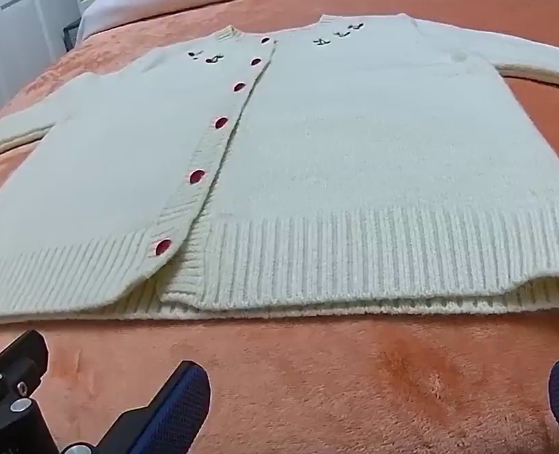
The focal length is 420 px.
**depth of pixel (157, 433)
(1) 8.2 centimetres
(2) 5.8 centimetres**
1

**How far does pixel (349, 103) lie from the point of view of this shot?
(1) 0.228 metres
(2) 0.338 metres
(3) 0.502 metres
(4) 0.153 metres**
2

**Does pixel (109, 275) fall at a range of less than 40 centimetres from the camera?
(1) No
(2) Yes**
2

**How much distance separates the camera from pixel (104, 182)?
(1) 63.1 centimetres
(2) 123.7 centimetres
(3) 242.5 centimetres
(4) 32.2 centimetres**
4

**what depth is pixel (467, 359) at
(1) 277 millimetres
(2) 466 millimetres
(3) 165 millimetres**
3

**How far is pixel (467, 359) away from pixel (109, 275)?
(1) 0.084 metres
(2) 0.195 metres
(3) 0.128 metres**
2

